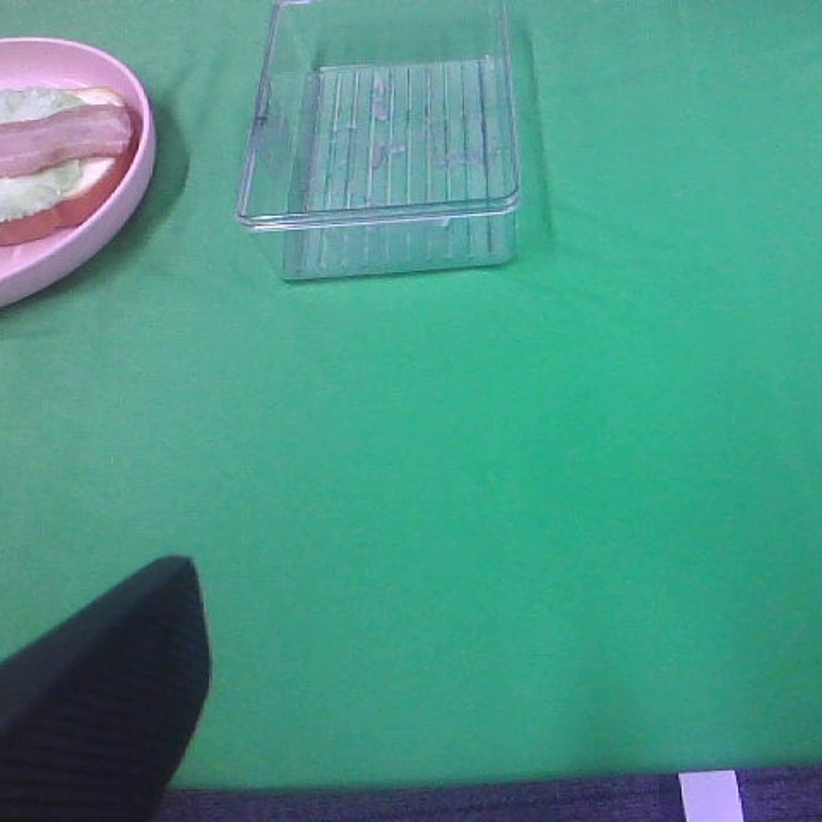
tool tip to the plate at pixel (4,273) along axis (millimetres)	300
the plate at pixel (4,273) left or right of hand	left
